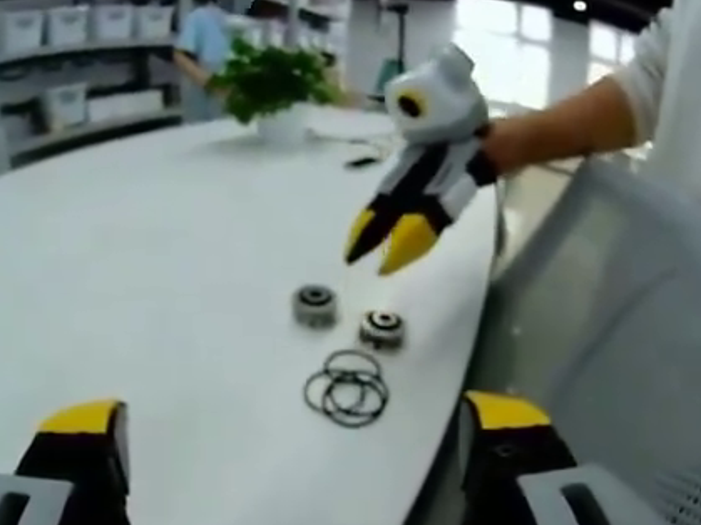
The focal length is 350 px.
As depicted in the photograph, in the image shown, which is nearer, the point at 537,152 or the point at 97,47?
the point at 537,152

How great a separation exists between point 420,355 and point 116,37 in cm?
247.0

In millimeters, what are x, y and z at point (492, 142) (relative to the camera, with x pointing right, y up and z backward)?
(133, 104, -292)

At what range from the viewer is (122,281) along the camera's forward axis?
326 millimetres

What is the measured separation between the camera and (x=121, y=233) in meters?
0.420

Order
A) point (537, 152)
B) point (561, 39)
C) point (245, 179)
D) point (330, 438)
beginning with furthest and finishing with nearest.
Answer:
point (561, 39), point (245, 179), point (537, 152), point (330, 438)

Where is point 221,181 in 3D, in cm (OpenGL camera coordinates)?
(-24.5, 15.6, -63.9)

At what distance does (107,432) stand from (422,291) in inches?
13.34

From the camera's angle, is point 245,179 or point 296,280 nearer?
point 296,280

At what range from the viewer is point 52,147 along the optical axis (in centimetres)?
179.8

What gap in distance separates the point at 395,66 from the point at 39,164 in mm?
1996

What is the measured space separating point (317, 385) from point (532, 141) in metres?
0.293

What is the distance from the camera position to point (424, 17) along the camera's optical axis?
13.785 ft

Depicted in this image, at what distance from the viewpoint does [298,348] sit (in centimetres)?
28.6

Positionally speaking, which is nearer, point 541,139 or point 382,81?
point 541,139

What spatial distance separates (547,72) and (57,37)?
17.482ft

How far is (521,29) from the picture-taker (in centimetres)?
375.0

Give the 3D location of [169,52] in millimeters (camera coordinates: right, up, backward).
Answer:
(-1437, 1750, -2289)

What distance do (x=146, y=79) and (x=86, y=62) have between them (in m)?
0.578

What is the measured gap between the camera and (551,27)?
11.654 feet

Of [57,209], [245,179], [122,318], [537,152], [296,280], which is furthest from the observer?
[245,179]

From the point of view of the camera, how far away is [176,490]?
159 millimetres

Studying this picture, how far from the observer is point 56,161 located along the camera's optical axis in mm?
752
